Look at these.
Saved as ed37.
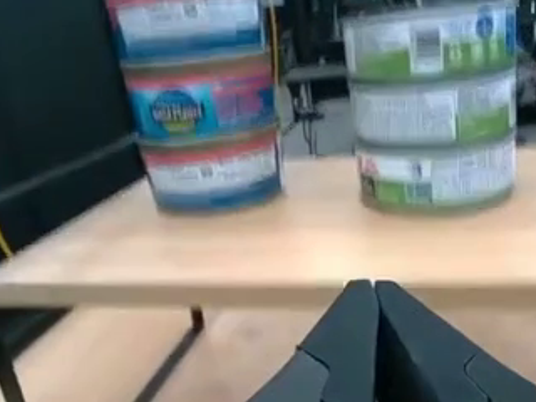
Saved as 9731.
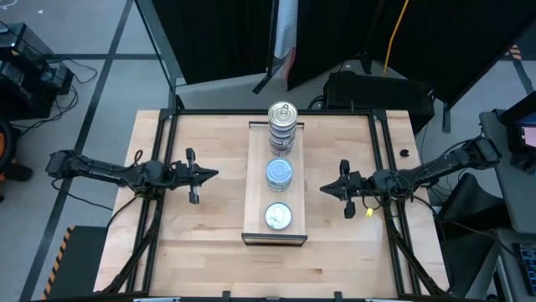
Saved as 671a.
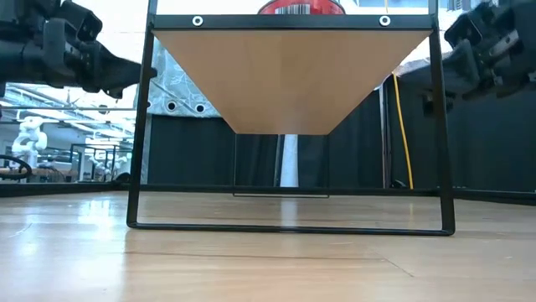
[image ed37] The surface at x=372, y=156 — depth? 27.6 cm
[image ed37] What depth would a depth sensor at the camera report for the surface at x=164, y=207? 32.7 cm
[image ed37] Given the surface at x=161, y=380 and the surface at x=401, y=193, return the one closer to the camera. the surface at x=401, y=193
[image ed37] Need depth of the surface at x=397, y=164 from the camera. 26.7 cm
